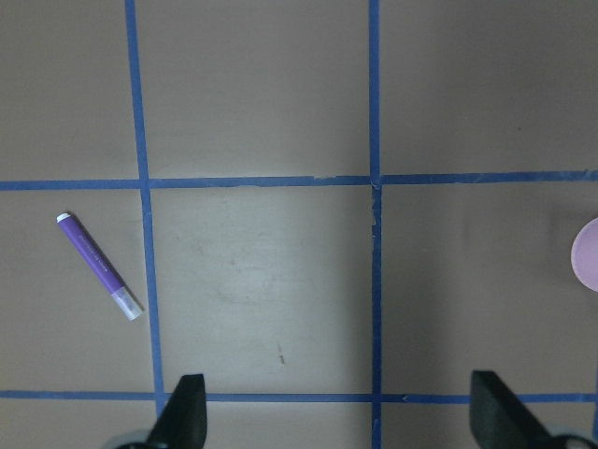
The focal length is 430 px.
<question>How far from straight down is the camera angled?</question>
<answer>8 degrees</answer>
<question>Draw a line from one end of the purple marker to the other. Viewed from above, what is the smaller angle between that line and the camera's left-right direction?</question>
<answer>56 degrees</answer>
